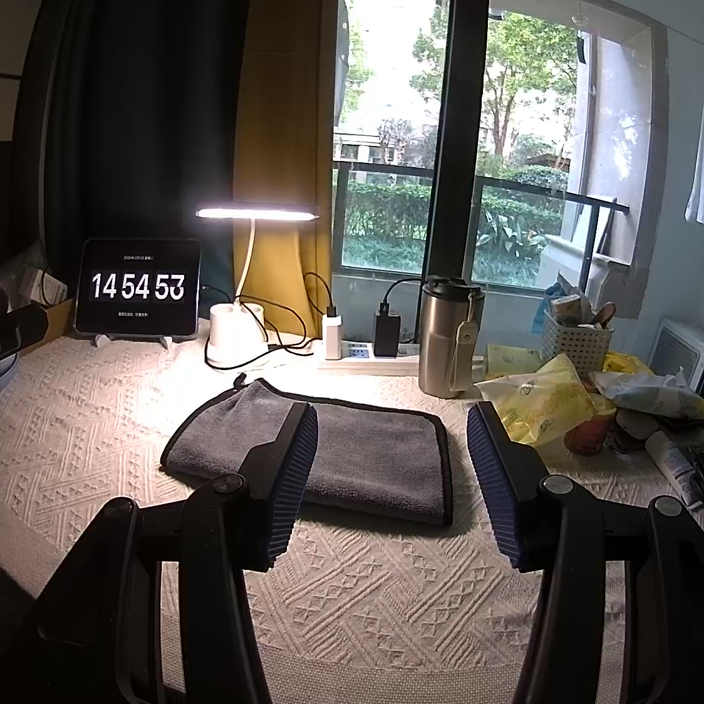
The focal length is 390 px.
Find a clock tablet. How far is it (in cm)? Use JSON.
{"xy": [137, 288], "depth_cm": 58.4}
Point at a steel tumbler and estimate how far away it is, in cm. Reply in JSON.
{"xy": [451, 337], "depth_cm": 51.7}
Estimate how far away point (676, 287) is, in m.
1.973
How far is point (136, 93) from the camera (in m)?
0.515
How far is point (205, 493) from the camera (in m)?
0.072
